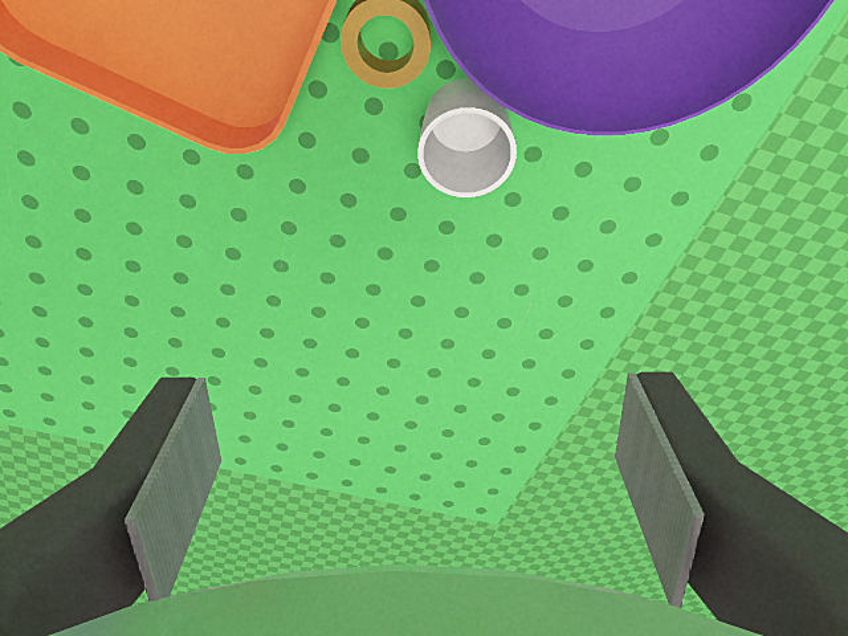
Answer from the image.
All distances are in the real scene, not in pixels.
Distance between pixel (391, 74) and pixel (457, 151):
7.0 centimetres
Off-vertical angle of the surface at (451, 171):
3 deg
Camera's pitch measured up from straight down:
41 deg
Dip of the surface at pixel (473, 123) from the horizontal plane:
0 deg
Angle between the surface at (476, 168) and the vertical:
4 deg
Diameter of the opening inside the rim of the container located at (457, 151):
5.0 centimetres
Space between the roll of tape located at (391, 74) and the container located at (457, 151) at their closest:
1.8 centimetres
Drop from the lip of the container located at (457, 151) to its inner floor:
4.7 centimetres
